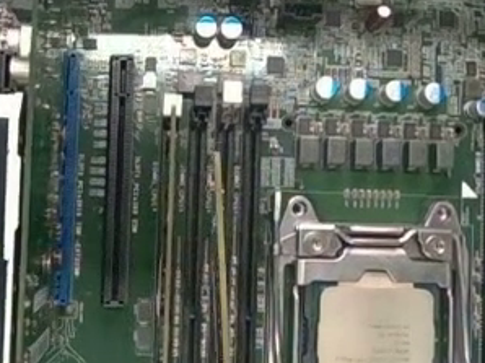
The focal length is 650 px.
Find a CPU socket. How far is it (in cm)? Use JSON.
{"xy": [370, 360], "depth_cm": 23.4}
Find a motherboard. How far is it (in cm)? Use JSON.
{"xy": [51, 168], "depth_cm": 19.6}
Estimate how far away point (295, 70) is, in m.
0.24
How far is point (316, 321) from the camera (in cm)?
23.6
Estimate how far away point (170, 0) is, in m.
0.24
